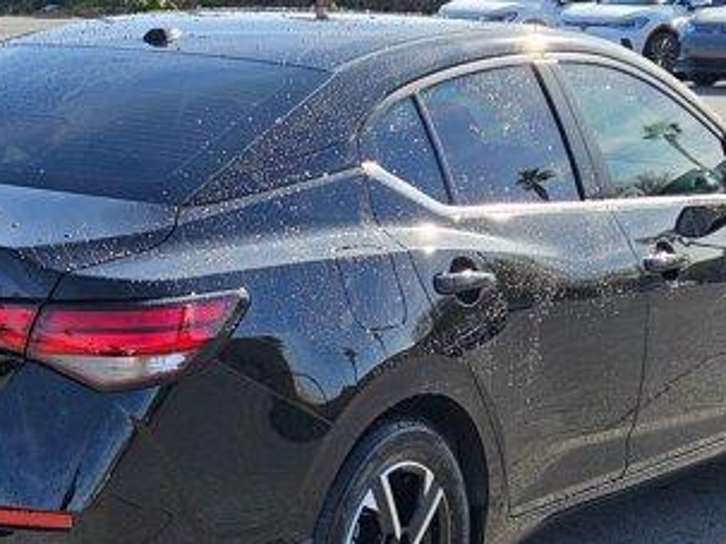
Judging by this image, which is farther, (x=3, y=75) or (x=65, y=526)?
(x=3, y=75)

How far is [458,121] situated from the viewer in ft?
15.9

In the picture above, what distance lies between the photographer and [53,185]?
13.7 ft

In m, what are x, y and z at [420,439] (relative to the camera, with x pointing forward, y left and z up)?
(4.37, -0.14, -0.40)

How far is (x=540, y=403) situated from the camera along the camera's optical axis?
15.8ft

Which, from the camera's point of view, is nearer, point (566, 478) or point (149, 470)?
point (149, 470)

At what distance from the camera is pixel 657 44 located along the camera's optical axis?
29116 millimetres

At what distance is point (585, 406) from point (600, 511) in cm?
117

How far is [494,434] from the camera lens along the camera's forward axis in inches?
183

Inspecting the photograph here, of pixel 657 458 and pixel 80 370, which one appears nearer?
pixel 80 370

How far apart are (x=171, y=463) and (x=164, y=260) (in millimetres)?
430

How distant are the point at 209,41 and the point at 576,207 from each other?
1108 millimetres

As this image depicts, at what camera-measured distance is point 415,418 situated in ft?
14.5

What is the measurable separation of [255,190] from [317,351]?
0.42 meters

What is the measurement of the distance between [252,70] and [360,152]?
444 mm

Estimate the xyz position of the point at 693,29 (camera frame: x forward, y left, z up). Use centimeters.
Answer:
(2752, -487, 356)

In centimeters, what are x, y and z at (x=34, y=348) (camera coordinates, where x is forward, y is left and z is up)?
(368, 66, -15)

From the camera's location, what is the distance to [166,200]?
4.07 meters

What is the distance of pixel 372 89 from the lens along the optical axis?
4627 mm

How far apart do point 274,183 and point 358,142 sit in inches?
13.2

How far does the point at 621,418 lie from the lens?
17.0 feet
